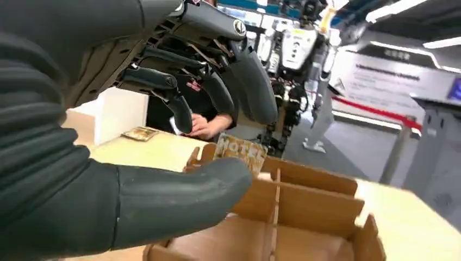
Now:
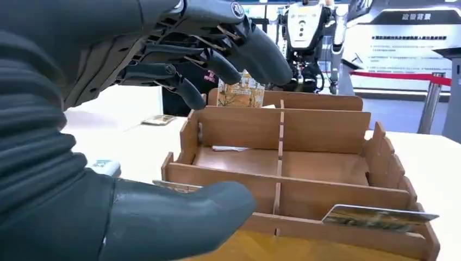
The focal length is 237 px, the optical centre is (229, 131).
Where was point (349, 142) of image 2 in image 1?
[339, 227]
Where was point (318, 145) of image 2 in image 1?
[307, 223]
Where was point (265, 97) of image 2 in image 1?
[263, 165]
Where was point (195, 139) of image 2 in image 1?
hidden
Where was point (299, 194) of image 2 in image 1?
out of view
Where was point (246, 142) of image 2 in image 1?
[235, 210]
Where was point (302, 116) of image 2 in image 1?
[297, 195]
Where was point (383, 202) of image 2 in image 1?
out of view
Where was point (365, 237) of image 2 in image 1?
out of view
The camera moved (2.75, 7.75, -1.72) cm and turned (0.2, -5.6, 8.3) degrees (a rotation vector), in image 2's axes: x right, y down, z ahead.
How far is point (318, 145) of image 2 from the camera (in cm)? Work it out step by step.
Same point in image 1: (307, 223)
Lens distortion: small
Corrected for the turn = (307, 223) rotated by (-0.2, 5.6, -8.3) degrees = (347, 213)
Disparity in y = 213 − 145 = 68 px
Pixels from centre = 213 − 131 = 82 px
Depth = (focal length × move down − pixels from centre × move ahead) / disparity = (237 × 7.75 − 82 × (-1.72)) / 68 = (1836.75 − (-141.04)) / 68 = 1977.79 / 68 = 29.1 cm
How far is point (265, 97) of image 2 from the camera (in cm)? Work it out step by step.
Same point in image 1: (263, 165)
Lens distortion: small
Corrected for the turn = (263, 165) rotated by (-0.2, 5.6, -8.3) degrees = (292, 159)
Disparity in y = 159 − 97 = 62 px
Pixels from centre = 159 − 131 = 28 px
Depth = (focal length × move down − pixels from centre × move ahead) / disparity = (237 × 7.75 − 28 × (-1.72)) / 62 = (1836.75 − (-48.16)) / 62 = 1884.91 / 62 = 30.4 cm
